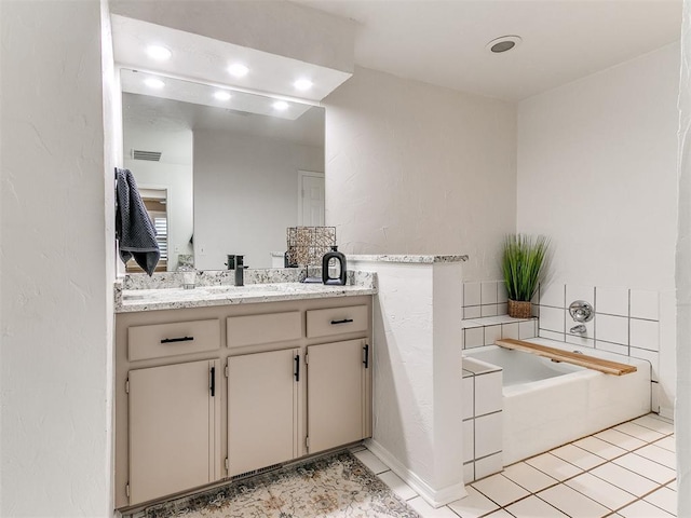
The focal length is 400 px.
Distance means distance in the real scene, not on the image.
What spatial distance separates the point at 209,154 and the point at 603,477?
2606 millimetres

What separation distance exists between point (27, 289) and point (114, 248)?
1.89ft

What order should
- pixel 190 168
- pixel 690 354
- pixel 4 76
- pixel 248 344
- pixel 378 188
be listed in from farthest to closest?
pixel 378 188 > pixel 190 168 > pixel 248 344 > pixel 4 76 > pixel 690 354

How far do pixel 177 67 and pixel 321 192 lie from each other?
105 centimetres

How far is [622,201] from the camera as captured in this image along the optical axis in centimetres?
267

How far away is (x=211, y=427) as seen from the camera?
1683 millimetres

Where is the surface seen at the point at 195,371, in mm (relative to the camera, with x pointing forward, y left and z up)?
(1656, 627, -473)

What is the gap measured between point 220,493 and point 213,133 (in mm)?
1866

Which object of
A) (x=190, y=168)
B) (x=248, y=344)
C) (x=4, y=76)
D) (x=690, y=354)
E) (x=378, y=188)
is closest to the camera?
(x=690, y=354)

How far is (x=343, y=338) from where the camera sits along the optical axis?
2.00 meters

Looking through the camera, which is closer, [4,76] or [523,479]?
[4,76]

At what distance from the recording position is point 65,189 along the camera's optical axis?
117cm

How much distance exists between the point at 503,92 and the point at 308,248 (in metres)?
2.04

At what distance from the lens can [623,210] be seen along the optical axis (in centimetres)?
266

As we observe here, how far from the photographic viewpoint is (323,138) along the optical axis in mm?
2551

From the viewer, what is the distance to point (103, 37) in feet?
4.30

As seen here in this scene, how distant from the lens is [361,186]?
2.66 meters

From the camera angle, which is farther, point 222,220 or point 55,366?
point 222,220

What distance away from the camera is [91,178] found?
47.1 inches

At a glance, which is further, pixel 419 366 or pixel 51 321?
pixel 419 366

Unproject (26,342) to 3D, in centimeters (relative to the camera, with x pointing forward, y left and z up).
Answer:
(114, 92, -24)

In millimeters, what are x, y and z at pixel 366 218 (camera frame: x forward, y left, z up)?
(2680, -143, 274)

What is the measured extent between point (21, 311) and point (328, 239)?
167 centimetres
